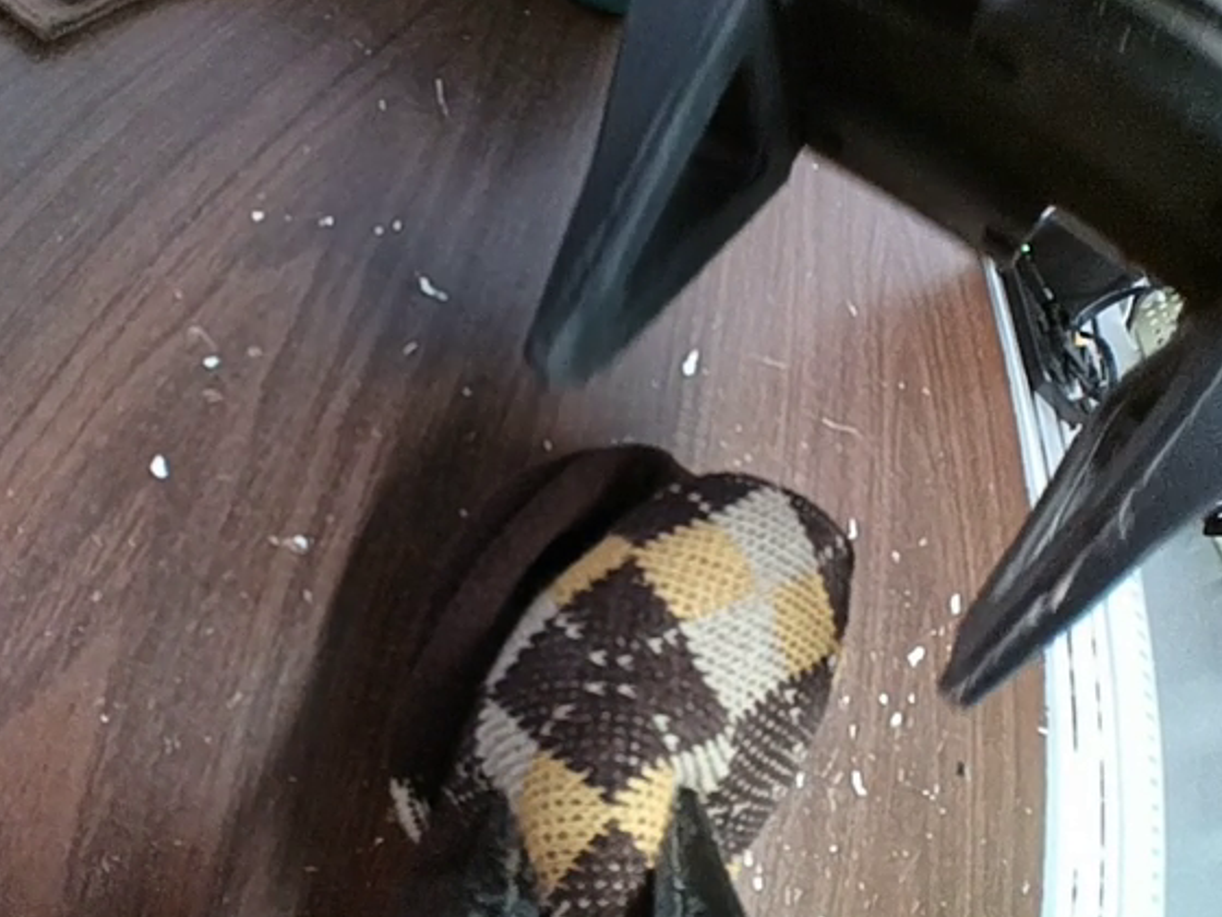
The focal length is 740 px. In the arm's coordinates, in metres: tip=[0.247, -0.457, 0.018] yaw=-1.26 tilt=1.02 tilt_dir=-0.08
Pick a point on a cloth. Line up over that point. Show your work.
Cloth: pixel (671, 601)
Going straight down, the gripper lands at: (593, 823)
Error right in the image ≈ 0.000 m
Error up in the image ≈ 0.028 m
Image right, in the arm's axes = (cos(yaw), sin(yaw)) = (cos(-1.26), sin(-1.26)) = (0.306, -0.952)
Image up, in the arm's axes = (-sin(yaw), cos(yaw)) = (0.952, 0.306)
Move = error right · image right + error up · image up = 0.000 · (0.306, -0.952) + 0.028 · (0.952, 0.306) = (0.027, 0.009) m
Goal = tip + move = (0.247, -0.457) + (0.027, 0.009) = (0.274, -0.448) m
Length of the move = √(0.027² + 0.009²) = 0.028 m
Lined up before the move (within 0.02 m)? 0.028 ≥ 0.02, so no
